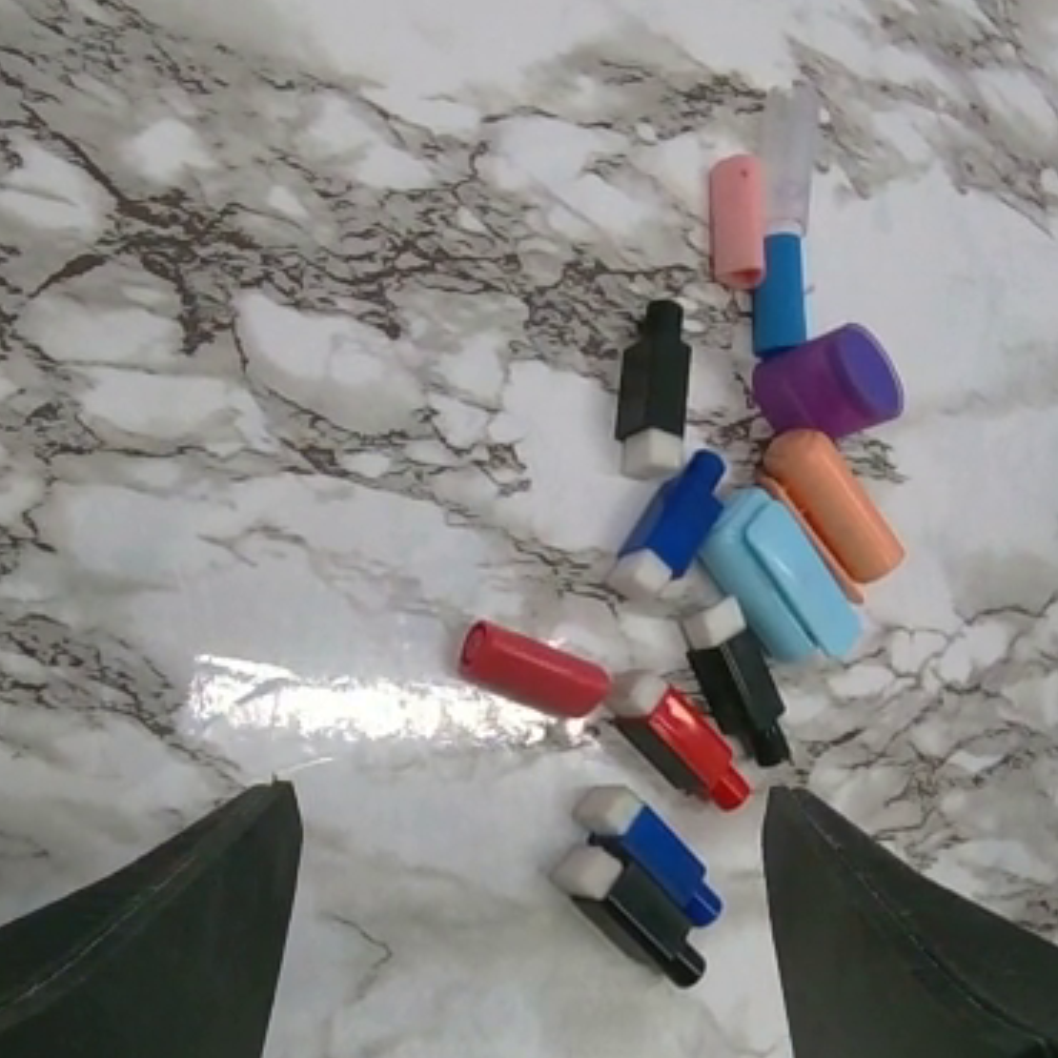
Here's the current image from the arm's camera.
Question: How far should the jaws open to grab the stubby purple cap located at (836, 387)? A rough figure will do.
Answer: ~3cm

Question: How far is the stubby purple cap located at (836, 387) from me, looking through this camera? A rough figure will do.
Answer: ~27cm

